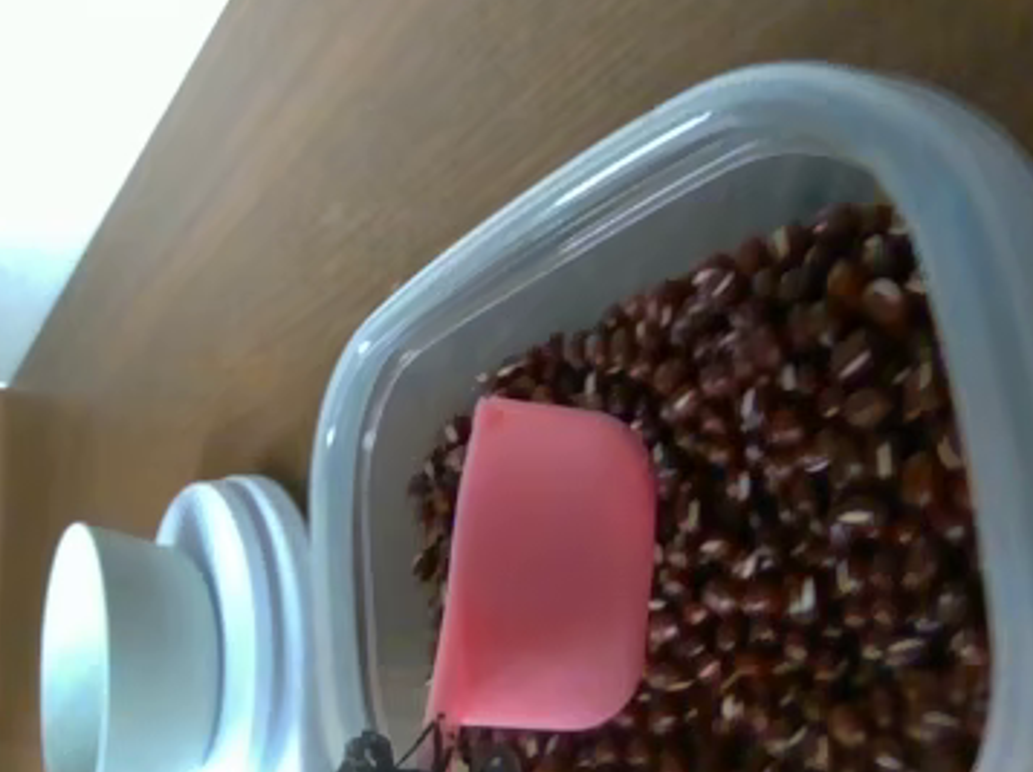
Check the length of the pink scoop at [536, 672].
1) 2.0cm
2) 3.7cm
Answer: 2)
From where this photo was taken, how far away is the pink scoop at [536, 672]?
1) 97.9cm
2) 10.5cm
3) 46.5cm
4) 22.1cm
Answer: 2)
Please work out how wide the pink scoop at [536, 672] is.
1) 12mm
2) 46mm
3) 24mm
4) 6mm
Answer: 3)
